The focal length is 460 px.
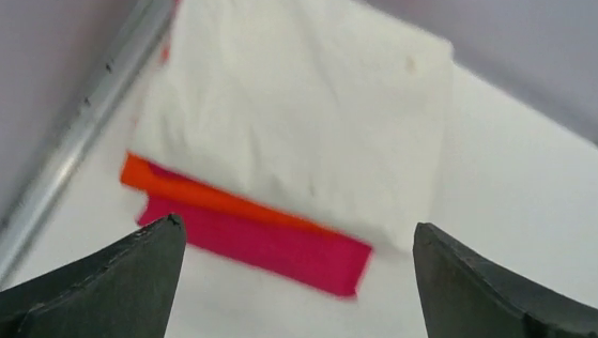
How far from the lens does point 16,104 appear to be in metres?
0.383

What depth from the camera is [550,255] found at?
493mm

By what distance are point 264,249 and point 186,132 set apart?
132 millimetres

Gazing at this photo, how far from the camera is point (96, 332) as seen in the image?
0.305ft

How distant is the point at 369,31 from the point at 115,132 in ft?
0.886

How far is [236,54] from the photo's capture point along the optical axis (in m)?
0.416

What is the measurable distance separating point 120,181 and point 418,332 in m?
0.319

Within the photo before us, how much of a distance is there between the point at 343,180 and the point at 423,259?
0.277 meters

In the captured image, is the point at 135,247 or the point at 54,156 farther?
the point at 54,156

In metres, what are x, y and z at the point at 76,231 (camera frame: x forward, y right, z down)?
(0.429, -0.205, 0.058)

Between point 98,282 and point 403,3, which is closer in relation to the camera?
point 98,282

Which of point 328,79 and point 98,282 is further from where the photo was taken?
point 328,79

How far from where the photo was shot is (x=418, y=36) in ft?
1.547

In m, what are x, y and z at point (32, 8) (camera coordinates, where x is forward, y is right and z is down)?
(0.352, -0.200, -0.121)

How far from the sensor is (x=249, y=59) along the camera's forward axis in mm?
419

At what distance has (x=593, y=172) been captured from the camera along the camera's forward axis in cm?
52.2

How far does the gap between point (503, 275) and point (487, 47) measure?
462 mm

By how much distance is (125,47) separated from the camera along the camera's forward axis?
1.612 feet

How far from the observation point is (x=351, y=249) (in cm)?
43.9

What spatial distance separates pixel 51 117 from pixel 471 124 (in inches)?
16.83

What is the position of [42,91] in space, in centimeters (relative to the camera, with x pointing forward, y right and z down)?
(40.9, -22.4, -6.8)

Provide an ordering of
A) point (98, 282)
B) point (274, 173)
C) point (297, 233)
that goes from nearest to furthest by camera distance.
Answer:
point (98, 282), point (274, 173), point (297, 233)

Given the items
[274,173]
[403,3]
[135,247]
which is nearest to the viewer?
[135,247]
